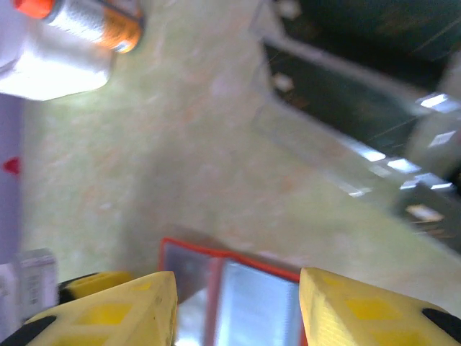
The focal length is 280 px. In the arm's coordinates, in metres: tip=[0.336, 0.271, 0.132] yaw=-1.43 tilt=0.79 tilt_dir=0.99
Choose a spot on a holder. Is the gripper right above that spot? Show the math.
Holder: pixel (253, 303)
Where the gripper would land: (344, 234)
Error right in the picture ≈ -0.071 m
Error up in the picture ≈ -0.059 m
Picture right, in the arm's axes = (cos(yaw), sin(yaw)) = (cos(-1.43), sin(-1.43)) = (0.140, -0.990)
Picture up, in the arm's axes = (-sin(yaw), cos(yaw)) = (0.990, 0.140)
Move = error right · picture right + error up · picture up = -0.071 · (0.140, -0.990) + (-0.059) · (0.990, 0.140) = (-0.068, 0.062) m
Target = tip + move = (0.336, 0.271) + (-0.068, 0.062) = (0.268, 0.333) m
Length of the move = √((-0.068)² + 0.062²) = 0.092 m
Lined up (within 0.02 m)? 0.092 ≥ 0.02, so no
